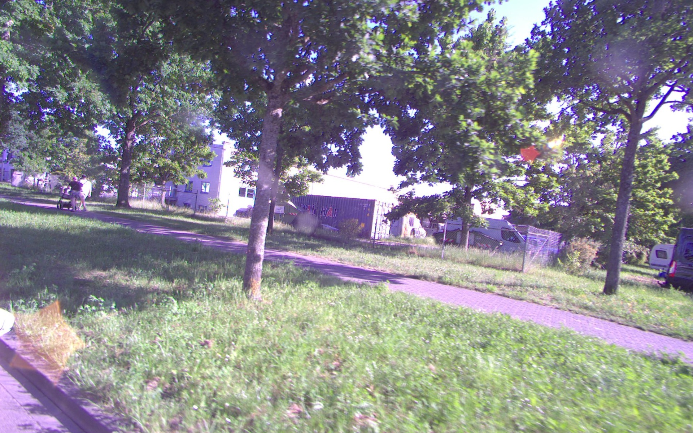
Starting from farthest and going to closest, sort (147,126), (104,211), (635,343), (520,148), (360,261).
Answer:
(147,126) → (104,211) → (360,261) → (635,343) → (520,148)

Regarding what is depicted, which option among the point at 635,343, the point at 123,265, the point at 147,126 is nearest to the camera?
the point at 635,343

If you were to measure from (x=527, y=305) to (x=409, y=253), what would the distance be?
817 centimetres

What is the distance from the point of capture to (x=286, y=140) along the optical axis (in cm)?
804

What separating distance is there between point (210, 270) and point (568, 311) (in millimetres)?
7072

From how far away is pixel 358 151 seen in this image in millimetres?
7274

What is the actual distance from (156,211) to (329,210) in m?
12.7

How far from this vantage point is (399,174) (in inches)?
608

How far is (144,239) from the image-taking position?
1002 cm

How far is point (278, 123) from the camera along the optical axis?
5.12 meters

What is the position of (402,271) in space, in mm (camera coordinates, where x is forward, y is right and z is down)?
(9577, 1473, 1175)

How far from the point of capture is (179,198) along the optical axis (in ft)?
137

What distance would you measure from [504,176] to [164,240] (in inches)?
357

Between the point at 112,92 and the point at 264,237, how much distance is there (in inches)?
142

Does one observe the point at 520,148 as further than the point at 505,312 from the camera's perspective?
No

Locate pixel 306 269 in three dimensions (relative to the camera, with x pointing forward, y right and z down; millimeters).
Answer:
(7796, -913, 916)

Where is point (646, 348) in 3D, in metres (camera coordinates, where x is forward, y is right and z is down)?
(5.22, 4.37, 1.72)

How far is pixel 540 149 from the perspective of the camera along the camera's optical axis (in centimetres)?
471

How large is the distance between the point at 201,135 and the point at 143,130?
199 inches

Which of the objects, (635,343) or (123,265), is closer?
(635,343)

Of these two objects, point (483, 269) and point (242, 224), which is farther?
point (242, 224)

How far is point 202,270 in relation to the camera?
694cm

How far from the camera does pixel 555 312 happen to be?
22.5 feet
